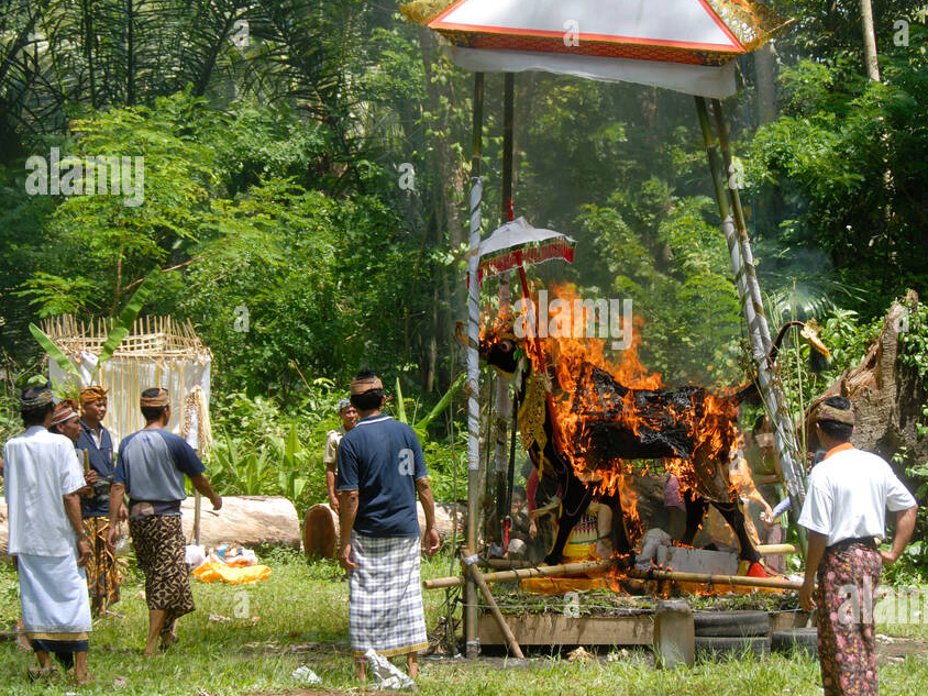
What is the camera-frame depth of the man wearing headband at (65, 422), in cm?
949.2
